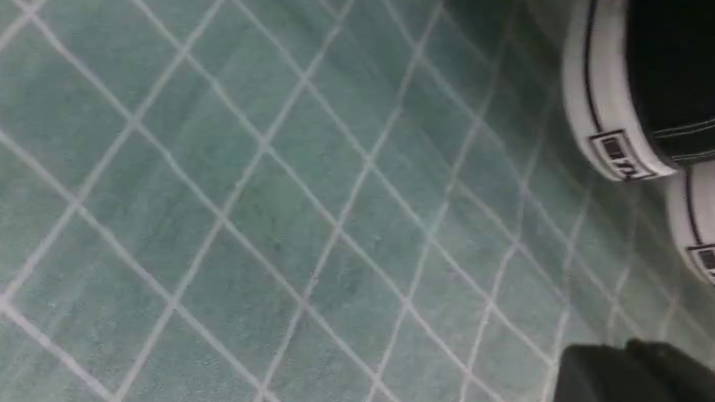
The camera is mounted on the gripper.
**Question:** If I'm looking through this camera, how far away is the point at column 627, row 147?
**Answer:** 38.8 cm.

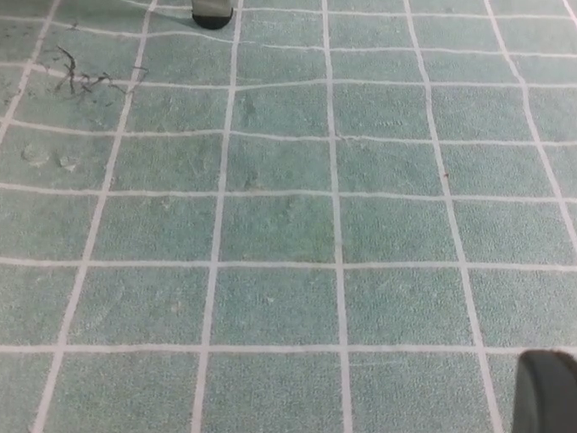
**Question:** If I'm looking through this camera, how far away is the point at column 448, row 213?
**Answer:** 32.9 cm.

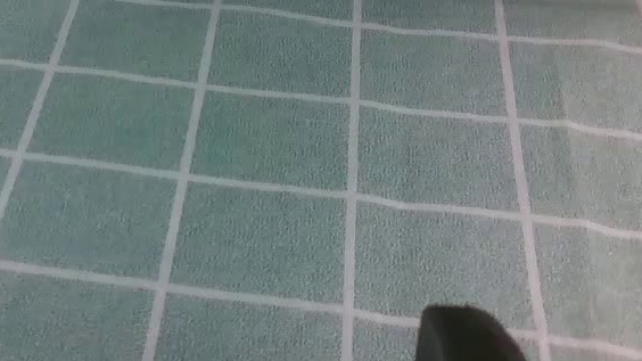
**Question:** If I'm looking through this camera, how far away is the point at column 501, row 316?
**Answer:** 27.2 cm.

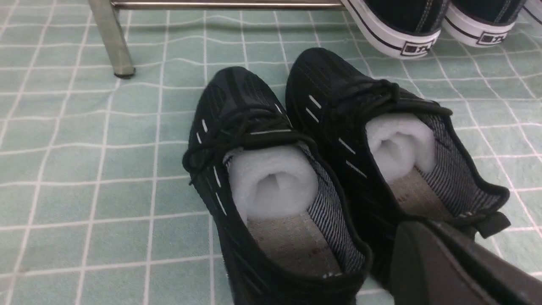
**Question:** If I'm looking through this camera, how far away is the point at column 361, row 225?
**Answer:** 30.1 cm.

